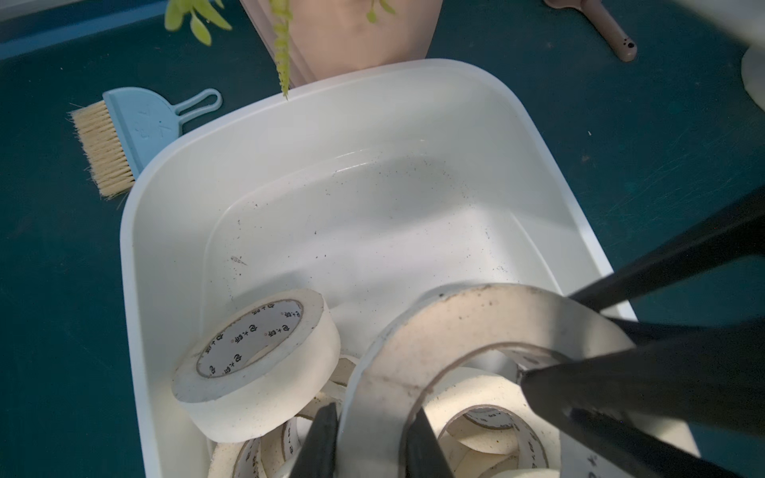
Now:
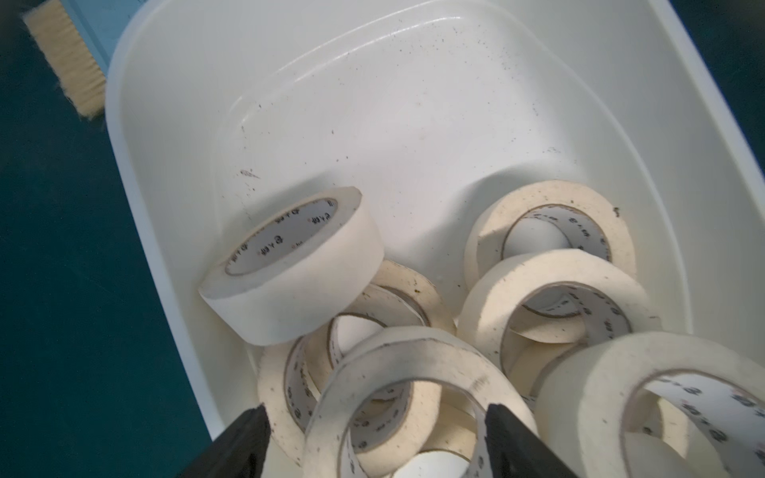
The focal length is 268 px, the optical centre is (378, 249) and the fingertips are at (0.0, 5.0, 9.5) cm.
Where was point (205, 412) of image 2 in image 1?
out of view
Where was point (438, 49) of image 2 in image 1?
[410, 175]
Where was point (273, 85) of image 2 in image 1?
[269, 190]
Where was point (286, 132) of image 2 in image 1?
[276, 228]
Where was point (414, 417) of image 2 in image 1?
out of view
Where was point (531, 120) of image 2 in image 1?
[484, 241]
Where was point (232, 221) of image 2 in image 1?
[216, 302]
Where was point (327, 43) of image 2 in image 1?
[319, 164]
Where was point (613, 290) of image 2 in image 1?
[530, 418]
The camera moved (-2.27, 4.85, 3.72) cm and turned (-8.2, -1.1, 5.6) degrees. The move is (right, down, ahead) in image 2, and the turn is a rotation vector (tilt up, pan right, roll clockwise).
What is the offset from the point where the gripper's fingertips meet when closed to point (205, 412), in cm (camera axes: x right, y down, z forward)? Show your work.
Same point in image 1: out of view, so can't triangulate
Depth: about 14.6 cm
Right of the camera: about -9.5 cm
Down from the camera: about 8.3 cm
From the fingertips = (right, down, depth) - fingertips = (-9.5, 8.3, 14.6) - (0.0, 5.0, 9.5) = (-9.5, 3.3, 5.1) cm
Between the fingers? no
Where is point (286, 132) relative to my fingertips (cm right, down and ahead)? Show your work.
Same point in image 1: (276, 228)
Lens distortion: small, but non-square pixels can throw off triangulation
Depth: about 23.9 cm
Right of the camera: about -8.3 cm
Down from the camera: about -9.8 cm
From the fingertips = (right, down, depth) - fingertips = (-8.3, -9.8, 23.9) - (0.0, 5.0, 9.5) = (-8.3, -14.8, 14.4) cm
Between the fingers? no
